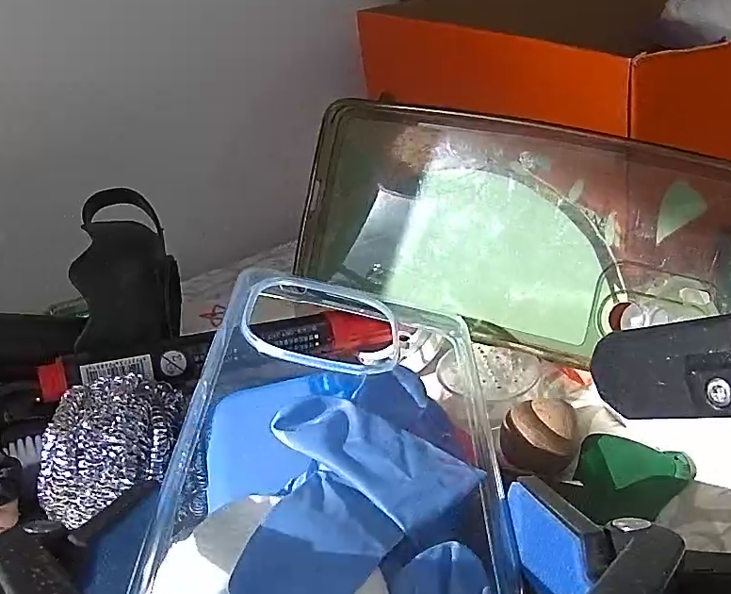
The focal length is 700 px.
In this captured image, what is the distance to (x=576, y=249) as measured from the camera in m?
0.230

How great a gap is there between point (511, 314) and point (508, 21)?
24.1 centimetres

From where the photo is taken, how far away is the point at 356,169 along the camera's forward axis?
0.261 meters

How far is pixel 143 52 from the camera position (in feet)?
1.082

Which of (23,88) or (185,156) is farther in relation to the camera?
(185,156)

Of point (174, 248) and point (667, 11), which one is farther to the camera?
point (667, 11)

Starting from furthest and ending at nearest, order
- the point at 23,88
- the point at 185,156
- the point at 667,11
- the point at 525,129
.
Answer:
1. the point at 667,11
2. the point at 185,156
3. the point at 23,88
4. the point at 525,129

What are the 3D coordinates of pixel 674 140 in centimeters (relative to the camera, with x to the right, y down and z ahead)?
(11.7, -6.0, 24.6)

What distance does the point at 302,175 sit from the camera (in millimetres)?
394

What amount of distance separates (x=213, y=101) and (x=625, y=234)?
8.92 inches

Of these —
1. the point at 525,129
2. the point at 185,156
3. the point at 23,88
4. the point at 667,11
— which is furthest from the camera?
the point at 667,11

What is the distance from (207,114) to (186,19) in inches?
2.05

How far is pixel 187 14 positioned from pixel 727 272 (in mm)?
277

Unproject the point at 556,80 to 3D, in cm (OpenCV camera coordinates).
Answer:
(7.4, -8.5, 26.1)

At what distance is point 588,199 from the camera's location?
0.230m

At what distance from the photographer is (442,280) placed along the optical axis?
0.808 ft

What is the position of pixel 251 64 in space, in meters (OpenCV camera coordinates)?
(-0.060, -0.123, 0.358)

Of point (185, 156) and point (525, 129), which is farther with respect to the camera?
point (185, 156)

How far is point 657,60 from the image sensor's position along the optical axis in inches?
8.92

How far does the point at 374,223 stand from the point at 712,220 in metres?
0.119

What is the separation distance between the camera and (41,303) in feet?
1.138

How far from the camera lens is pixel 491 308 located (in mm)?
237

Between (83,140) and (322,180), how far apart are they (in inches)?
5.75
